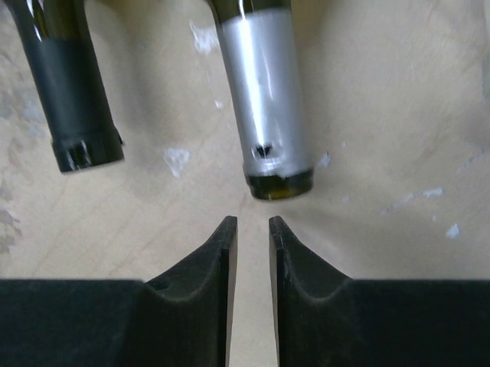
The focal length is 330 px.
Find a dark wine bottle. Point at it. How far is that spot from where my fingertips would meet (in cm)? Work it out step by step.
Where the fingertips would meet: pixel (252, 223), depth ≈ 15.0 cm
Dark wine bottle: pixel (50, 19), depth ≈ 13.8 cm
Forward = object depth - fingertip depth = 13.8 - 15.0 = -1.2 cm
Right of the fingertips ≈ -8.5 cm
Down from the fingertips ≈ -8.7 cm
Straight-line distance = √(forward² + right² + down²) = √((-1.2)² + (-8.5)² + (-8.7)²) = 12.2 cm
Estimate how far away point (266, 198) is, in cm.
13.3
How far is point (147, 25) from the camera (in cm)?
18.2
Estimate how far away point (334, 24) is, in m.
0.156
